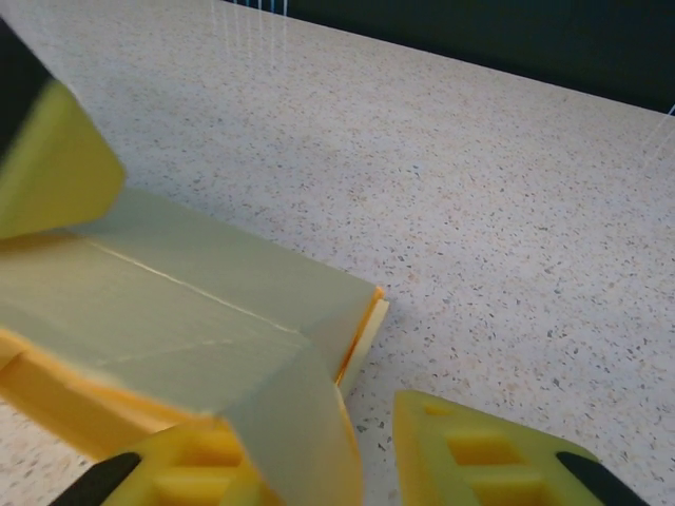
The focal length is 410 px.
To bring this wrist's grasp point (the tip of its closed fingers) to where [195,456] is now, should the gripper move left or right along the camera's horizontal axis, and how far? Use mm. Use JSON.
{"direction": "left", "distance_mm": 26}

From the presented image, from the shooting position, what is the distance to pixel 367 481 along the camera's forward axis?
0.18 metres

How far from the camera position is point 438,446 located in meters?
0.07

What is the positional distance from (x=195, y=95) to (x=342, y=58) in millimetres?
182

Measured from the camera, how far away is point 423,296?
24.9 centimetres

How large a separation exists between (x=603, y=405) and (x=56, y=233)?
254mm

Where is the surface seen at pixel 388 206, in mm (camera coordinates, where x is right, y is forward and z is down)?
(36, 302, -37)

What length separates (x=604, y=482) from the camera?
0.184 feet

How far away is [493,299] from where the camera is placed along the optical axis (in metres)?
0.25

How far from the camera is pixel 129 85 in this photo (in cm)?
37.1

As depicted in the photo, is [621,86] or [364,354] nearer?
[364,354]

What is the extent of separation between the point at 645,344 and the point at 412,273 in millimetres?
145

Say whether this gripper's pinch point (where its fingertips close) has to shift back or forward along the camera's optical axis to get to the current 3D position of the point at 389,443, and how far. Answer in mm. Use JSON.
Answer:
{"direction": "forward", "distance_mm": 95}

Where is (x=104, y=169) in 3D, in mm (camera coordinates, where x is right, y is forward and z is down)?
(-56, 98, -21)

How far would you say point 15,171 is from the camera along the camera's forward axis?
0.251 feet

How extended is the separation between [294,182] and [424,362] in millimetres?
161

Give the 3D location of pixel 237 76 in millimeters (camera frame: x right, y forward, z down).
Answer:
(-100, 408, -180)

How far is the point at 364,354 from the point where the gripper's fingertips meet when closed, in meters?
0.10

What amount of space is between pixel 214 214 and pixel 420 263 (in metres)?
0.14

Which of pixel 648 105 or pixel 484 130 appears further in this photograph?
pixel 648 105

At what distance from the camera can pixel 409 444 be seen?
7.6 cm

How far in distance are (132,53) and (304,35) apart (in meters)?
0.20

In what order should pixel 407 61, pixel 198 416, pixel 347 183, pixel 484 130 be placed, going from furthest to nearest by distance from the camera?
pixel 407 61 > pixel 484 130 > pixel 347 183 > pixel 198 416

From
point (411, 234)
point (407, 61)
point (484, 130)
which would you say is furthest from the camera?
point (407, 61)

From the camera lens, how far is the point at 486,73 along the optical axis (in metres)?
0.49

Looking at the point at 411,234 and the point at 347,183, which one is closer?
the point at 411,234

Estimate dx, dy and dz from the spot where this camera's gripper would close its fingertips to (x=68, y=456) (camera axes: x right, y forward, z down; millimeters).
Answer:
(-113, 75, 48)
